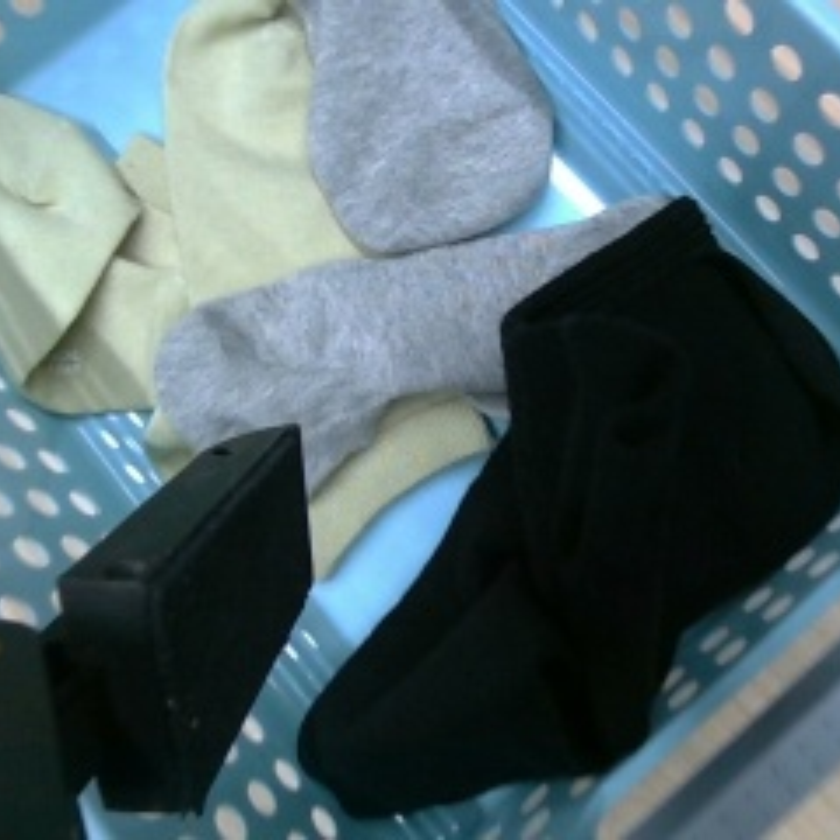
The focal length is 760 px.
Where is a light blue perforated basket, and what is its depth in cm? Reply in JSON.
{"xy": [736, 103], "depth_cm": 18.9}
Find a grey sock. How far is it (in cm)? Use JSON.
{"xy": [432, 113], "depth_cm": 22.9}
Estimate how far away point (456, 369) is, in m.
0.206
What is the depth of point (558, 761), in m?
0.158
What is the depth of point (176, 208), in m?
0.227
